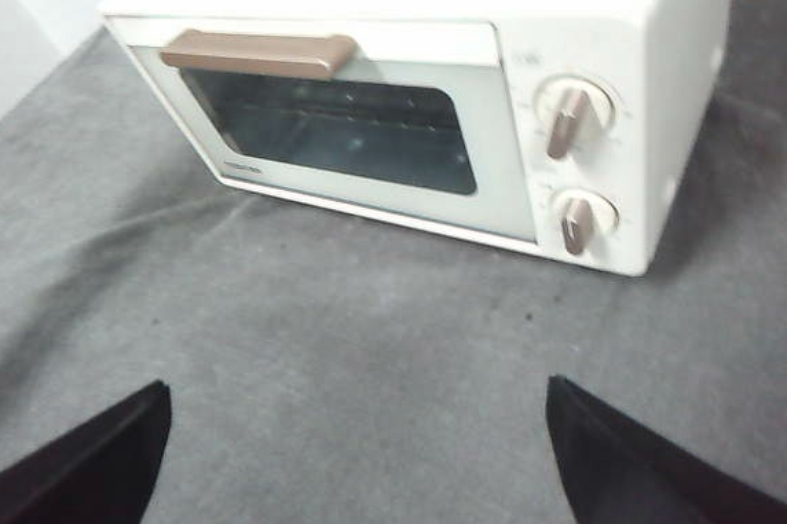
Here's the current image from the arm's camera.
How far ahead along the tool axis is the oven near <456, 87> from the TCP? Around 0.229 m.
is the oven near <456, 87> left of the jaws No.
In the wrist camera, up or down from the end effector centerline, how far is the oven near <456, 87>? Up by 0.034 m.
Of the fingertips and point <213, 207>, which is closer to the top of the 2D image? Point <213, 207>.
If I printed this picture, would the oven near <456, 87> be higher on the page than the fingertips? Yes.
